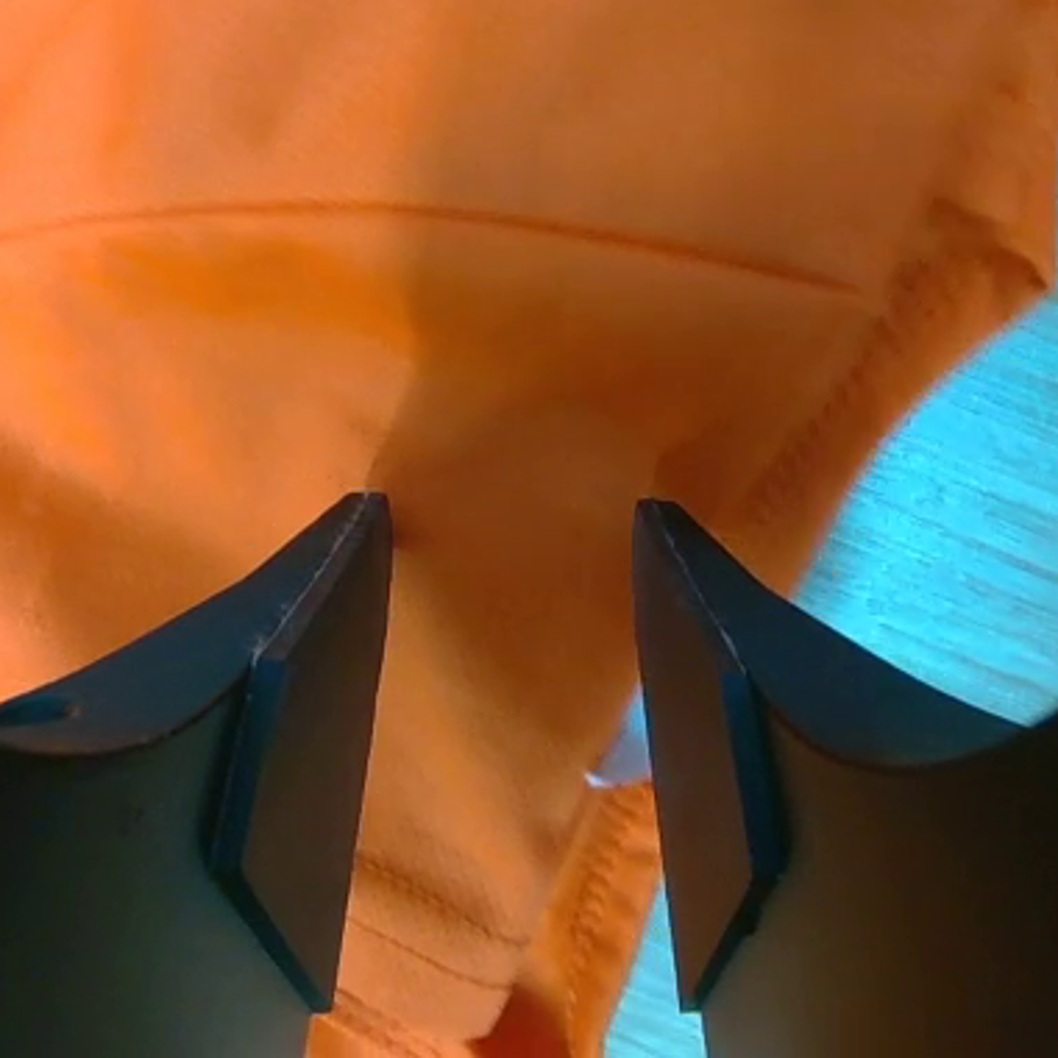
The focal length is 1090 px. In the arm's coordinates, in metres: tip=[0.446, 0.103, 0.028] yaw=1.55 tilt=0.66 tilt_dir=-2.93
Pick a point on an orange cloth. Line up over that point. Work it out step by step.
Orange cloth: pixel (176, 135)
Going straight down, the gripper lands at: (508, 515)
Gap right in the image ~ -0.045 m
Gap up in the image ~ 0.052 m
Image right, in the arm's axes = (cos(yaw), sin(yaw)) = (cos(1.55), sin(1.55)) = (0.021, 1.000)
Image up, in the arm's axes = (-sin(yaw), cos(yaw)) = (-1.000, 0.021)
Move = gap right * image right + gap up * image up = -0.045 * (0.021, 1.000) + 0.052 * (-1.000, 0.021) = (-0.053, -0.044) m
Goal = tip + move = (0.446, 0.103) + (-0.053, -0.044) = (0.393, 0.059) m
Length of the move = sqrt((-0.053)**2 + (-0.044)**2) = 0.069 m
Lined up before the move (within 0.02 m)? 0.069 >= 0.02, so no
